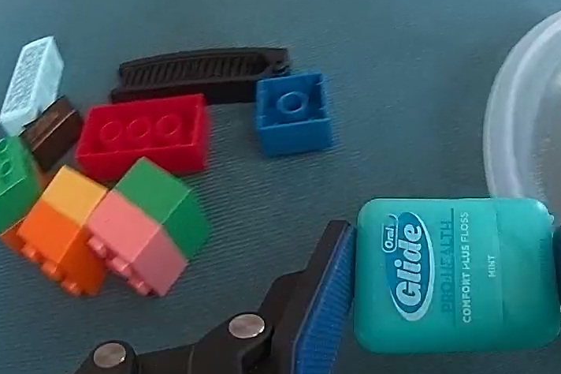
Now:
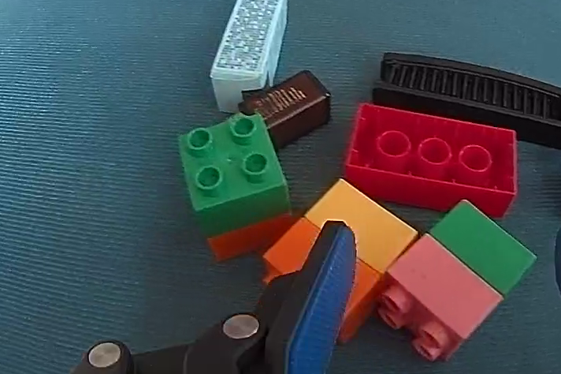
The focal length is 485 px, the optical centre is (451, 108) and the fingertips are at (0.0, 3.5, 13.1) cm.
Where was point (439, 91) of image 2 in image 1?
[155, 82]
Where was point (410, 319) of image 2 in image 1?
[109, 259]
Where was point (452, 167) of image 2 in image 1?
[151, 137]
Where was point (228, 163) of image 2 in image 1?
out of view
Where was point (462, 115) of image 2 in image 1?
[165, 94]
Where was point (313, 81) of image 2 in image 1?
[66, 102]
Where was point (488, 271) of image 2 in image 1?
[151, 207]
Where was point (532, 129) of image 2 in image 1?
[230, 89]
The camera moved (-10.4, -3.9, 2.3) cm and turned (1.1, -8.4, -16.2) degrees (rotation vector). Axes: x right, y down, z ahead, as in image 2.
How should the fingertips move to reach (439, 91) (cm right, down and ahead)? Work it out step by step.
In image 1: (155, 82)
Lens distortion: too large to triangulate
Depth ~ 21.2 cm
Right of the camera = (x - centre x) * depth / focal length = (439 - 451) * 21.2 / 485 = -0.5 cm
Down from the camera = (y - centre y) * depth / focal length = (91 - 108) * 21.2 / 485 = -0.7 cm
From the fingertips = (right, down, depth) - fingertips = (-0.5, -0.7, 21.2) - (0.0, 3.5, 13.1) = (-0.5, -4.2, 8.1) cm
Is that point where the fingertips would close? no
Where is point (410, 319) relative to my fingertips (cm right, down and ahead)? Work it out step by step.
In image 1: (109, 259)
Lens distortion: too large to triangulate
Depth ~ 13.9 cm
Right of the camera ~ -1.2 cm
Down from the camera ~ 6.5 cm
From the fingertips = (right, down, depth) - fingertips = (-1.2, 6.5, 13.9) - (0.0, 3.5, 13.1) = (-1.2, 3.0, 0.8) cm
Is that point where the fingertips would close? no
